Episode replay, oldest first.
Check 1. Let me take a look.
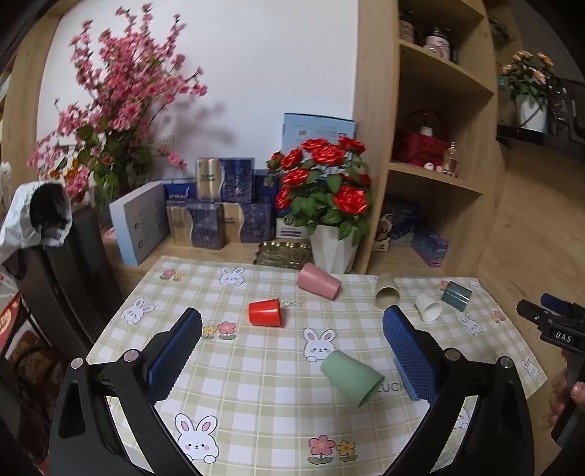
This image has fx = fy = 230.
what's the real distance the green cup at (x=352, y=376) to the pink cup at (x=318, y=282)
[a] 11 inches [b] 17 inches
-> a
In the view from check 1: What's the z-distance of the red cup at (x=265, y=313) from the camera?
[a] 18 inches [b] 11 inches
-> a
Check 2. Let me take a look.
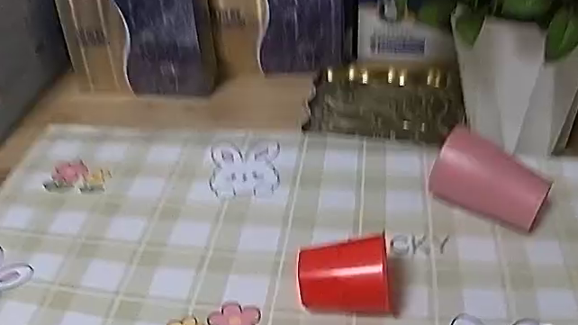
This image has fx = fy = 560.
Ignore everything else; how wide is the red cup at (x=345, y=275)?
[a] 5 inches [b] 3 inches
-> b
